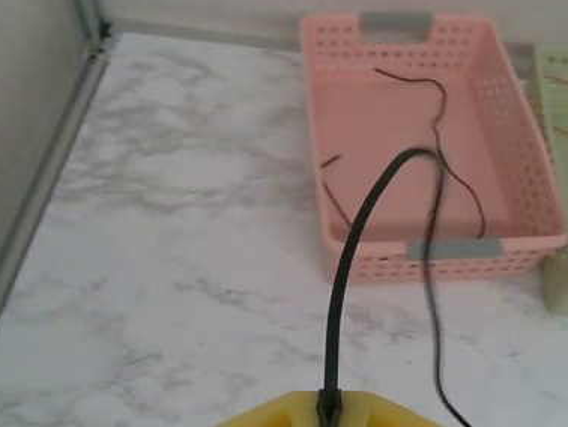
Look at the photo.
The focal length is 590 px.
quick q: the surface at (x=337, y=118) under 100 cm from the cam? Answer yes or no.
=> yes
